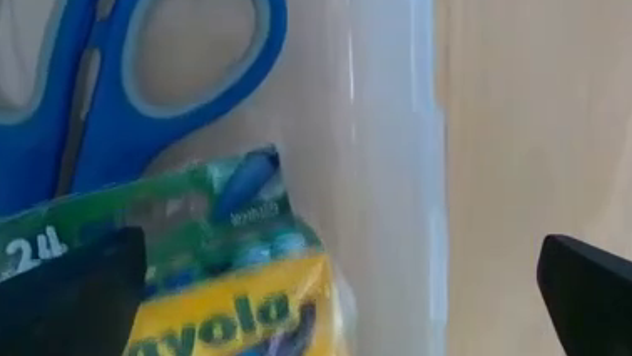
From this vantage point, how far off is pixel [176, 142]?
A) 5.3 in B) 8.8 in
A) 5.3 in
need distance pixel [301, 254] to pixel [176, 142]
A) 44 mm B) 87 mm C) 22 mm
A) 44 mm
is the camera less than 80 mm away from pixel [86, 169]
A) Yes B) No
B) No
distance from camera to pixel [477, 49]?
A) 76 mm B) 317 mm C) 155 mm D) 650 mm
C) 155 mm
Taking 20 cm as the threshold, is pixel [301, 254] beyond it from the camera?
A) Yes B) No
B) No
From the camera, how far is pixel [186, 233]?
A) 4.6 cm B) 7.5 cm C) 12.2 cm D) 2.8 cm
C) 12.2 cm
